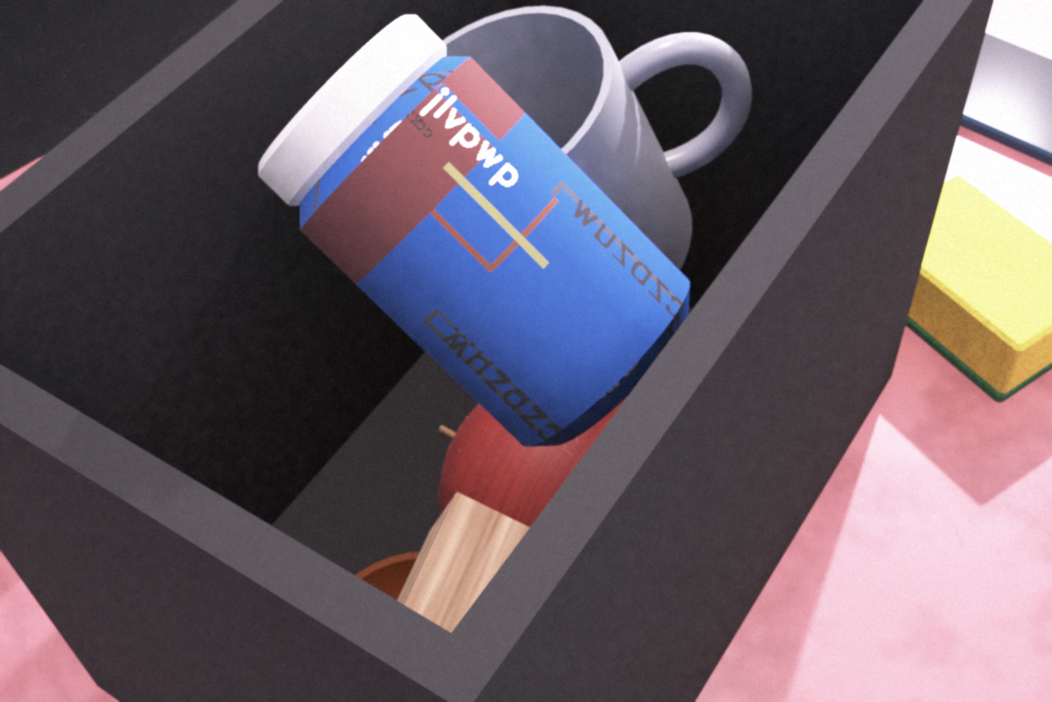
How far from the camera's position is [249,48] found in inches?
16.16

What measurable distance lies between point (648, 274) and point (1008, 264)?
0.941 feet

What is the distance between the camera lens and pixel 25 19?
212.4 cm

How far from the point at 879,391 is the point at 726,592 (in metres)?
0.16

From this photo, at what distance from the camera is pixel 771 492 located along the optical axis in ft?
1.47

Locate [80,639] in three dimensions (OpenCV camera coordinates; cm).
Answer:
(-15.7, 10.2, 45.7)

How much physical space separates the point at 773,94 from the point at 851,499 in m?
0.17

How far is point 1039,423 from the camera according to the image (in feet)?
1.84

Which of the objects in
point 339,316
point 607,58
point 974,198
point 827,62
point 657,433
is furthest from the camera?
point 974,198

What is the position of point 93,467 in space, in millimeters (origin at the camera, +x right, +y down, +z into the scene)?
(-101, 27, 303)

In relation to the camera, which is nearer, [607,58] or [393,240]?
[393,240]

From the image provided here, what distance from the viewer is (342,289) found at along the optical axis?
0.52 meters

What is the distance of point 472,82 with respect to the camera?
33.9 centimetres

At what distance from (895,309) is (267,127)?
0.830 ft

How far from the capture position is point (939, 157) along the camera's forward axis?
459 mm

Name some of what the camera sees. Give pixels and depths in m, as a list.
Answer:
- sponge (985,293): 0.559 m

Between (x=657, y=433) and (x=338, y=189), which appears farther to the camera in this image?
(x=338, y=189)

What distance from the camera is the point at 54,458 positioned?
1.005 feet
